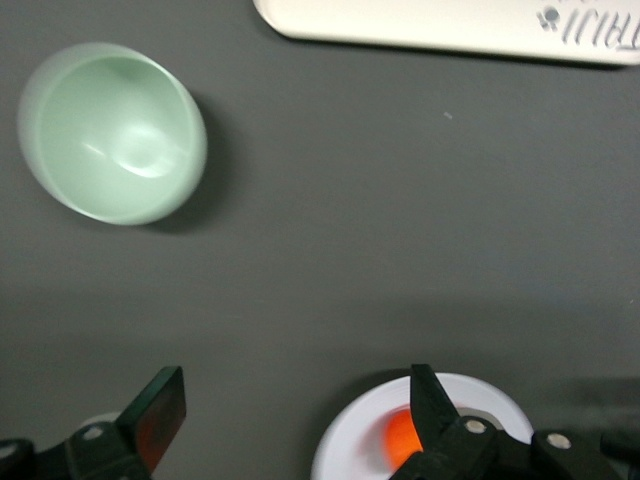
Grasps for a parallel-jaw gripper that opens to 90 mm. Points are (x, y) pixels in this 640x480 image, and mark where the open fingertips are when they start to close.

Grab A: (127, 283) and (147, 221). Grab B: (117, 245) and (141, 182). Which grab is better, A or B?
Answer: B

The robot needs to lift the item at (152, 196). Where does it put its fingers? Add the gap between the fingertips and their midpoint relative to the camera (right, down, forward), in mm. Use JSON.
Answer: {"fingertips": [[123, 143], [227, 153]], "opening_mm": 88, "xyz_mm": [-126, -82, 331]}

